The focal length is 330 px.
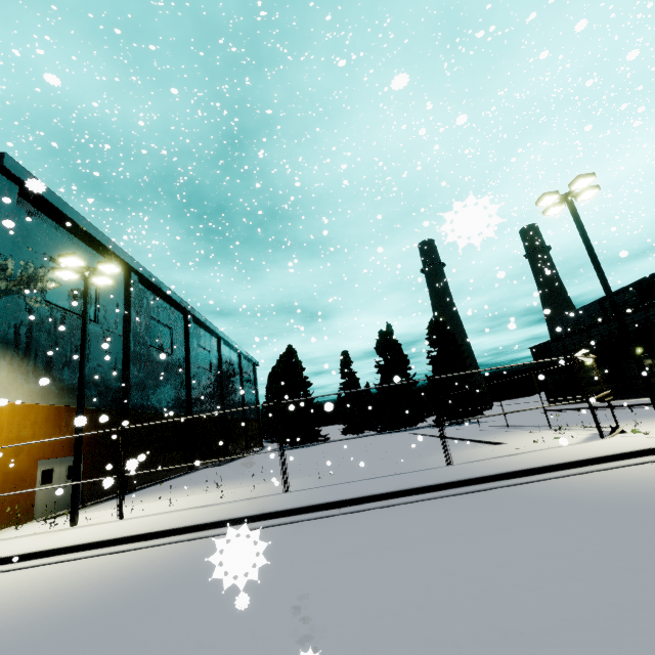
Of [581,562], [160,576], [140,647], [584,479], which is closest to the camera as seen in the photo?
[140,647]

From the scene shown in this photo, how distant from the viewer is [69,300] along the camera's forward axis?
61.0 feet

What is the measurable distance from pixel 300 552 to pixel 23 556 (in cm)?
785

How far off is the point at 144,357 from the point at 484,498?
25.1 metres

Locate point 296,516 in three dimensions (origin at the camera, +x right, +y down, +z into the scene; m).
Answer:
(-0.81, 4.91, 8.52)

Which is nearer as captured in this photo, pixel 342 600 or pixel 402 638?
pixel 402 638

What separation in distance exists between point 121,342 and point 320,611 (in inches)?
924

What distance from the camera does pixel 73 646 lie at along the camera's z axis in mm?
4211

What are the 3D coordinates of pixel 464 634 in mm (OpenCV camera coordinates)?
(1357, 3044, 3252)

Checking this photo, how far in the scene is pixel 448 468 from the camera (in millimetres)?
10641

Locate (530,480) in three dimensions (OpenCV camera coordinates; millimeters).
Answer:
(5200, 3916, 8383)

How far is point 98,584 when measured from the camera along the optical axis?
619 centimetres

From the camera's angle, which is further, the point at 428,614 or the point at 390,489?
the point at 390,489

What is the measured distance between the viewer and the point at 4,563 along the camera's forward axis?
8.40 meters

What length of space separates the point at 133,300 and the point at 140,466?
38.5 feet

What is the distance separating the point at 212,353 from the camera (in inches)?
1610

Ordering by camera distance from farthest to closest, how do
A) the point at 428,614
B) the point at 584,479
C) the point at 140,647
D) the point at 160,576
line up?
the point at 584,479 > the point at 160,576 > the point at 140,647 > the point at 428,614

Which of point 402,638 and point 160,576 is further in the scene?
point 160,576

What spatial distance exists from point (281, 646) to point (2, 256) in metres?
18.6

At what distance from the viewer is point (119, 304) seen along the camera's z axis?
23.0 m

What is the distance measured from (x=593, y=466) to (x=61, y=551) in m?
14.1

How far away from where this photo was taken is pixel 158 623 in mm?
4414

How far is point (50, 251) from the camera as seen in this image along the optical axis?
1762 centimetres
